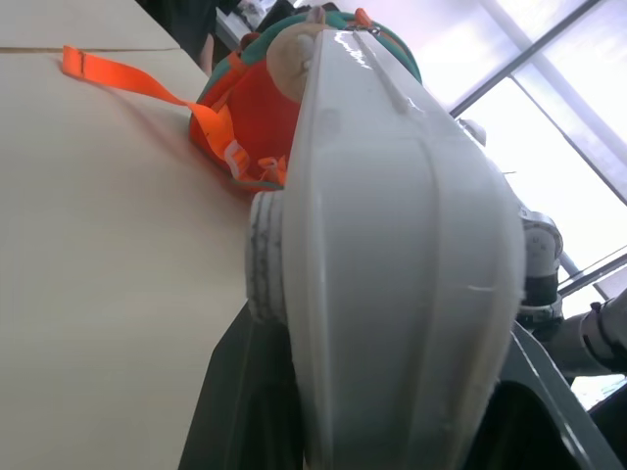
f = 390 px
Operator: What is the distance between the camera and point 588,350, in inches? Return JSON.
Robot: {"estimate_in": 13.5}
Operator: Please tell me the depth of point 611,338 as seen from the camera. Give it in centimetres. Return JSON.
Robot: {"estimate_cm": 32.8}
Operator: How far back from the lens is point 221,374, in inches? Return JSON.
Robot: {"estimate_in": 2.4}
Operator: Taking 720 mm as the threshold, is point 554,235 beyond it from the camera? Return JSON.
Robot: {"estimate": false}
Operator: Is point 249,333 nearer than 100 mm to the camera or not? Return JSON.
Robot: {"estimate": true}
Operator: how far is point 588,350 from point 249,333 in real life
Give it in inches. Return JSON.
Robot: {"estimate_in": 15.3}
